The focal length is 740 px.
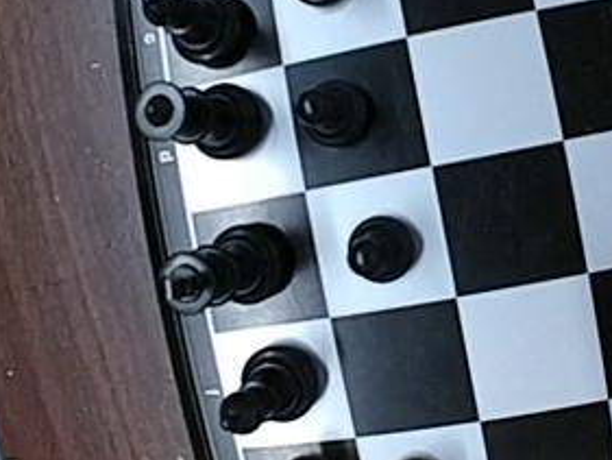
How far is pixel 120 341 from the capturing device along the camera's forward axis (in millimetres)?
219

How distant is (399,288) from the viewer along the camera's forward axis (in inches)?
6.92

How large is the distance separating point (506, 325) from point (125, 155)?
4.65 inches

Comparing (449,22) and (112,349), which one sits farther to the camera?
(112,349)

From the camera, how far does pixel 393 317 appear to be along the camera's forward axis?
17.7 cm

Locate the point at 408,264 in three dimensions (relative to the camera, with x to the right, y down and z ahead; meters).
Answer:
(0.024, 0.008, 0.172)

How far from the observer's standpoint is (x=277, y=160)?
0.18m

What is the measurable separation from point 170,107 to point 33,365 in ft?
0.40

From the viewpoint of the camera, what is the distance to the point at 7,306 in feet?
0.76

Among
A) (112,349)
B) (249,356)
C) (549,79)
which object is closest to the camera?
(549,79)

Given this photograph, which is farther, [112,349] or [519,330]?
[112,349]

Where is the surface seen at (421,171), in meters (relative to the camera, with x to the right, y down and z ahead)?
(0.027, -0.014, 0.172)

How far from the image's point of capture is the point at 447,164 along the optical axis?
0.17 meters

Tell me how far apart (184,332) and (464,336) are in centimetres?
7.3

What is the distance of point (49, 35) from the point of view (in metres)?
0.22

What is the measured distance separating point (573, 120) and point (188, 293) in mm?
94

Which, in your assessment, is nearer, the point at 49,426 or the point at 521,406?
the point at 521,406

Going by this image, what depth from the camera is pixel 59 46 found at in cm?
21.9

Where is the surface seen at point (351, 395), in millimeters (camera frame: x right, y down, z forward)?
(11, 41, 181)

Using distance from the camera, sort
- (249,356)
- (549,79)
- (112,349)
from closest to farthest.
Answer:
(549,79) → (249,356) → (112,349)

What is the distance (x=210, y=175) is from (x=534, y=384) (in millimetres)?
95

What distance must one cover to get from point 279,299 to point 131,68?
0.07 m

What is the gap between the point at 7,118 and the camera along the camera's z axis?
22.6 cm
